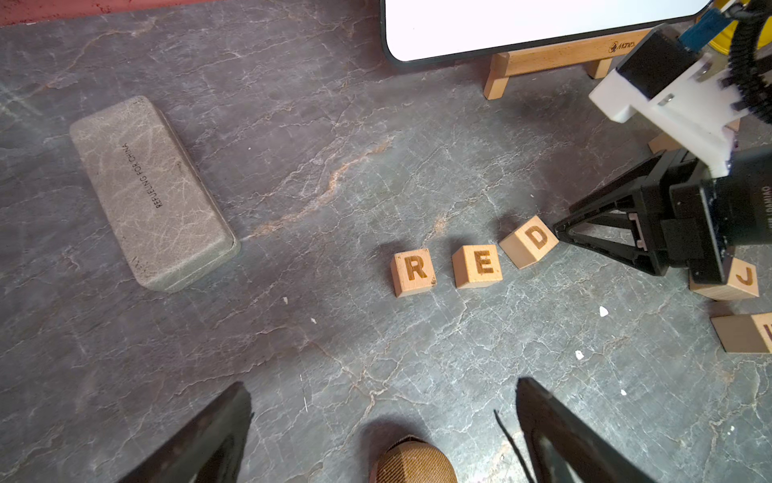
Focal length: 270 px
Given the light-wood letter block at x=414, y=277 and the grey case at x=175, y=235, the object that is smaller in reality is the light-wood letter block.
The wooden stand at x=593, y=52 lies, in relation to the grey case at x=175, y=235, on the right side of it in the image.
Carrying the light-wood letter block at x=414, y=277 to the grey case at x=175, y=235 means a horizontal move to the left in the frame.
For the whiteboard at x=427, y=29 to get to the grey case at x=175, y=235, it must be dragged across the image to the left.
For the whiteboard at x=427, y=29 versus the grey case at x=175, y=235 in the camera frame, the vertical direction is up.
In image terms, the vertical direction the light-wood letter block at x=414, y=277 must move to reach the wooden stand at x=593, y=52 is up.
